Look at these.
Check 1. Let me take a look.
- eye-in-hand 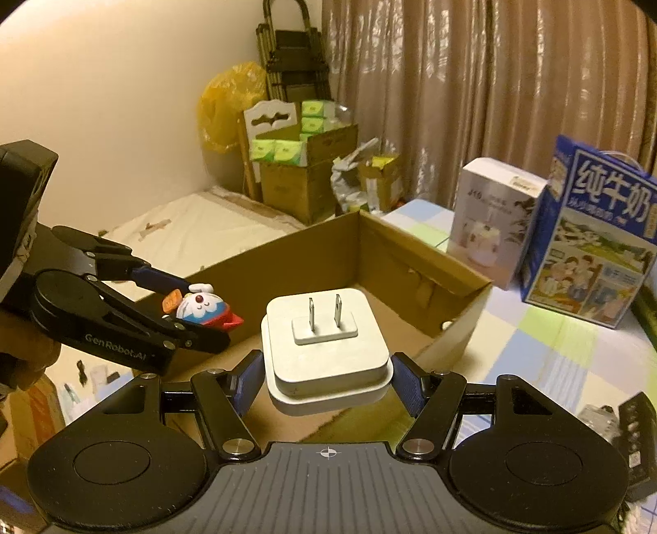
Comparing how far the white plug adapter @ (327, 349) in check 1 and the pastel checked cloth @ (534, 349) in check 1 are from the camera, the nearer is the white plug adapter.
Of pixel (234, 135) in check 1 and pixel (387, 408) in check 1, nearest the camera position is pixel (387, 408) in check 1.
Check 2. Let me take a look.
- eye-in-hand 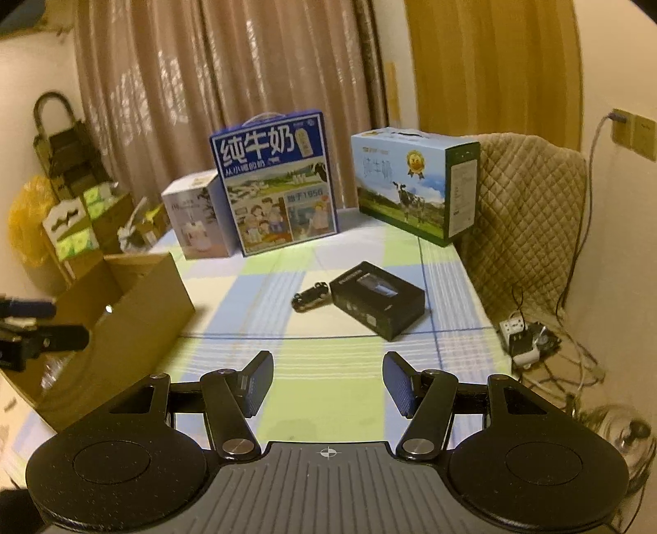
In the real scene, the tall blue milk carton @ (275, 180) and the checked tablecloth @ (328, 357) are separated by 14.7 in, point to point.
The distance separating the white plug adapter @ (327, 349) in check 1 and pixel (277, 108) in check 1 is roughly 59.4 in.
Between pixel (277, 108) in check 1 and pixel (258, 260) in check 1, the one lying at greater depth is pixel (277, 108) in check 1.
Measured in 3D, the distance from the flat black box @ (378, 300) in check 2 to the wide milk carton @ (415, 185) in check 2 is 11.2 in.
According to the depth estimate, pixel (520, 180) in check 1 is 15.5 in from the camera.
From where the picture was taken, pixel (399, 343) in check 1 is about 15.6 in away.
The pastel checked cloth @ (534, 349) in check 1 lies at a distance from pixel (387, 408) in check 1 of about 11.0 in.
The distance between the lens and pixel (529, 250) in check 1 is 17.5 in.
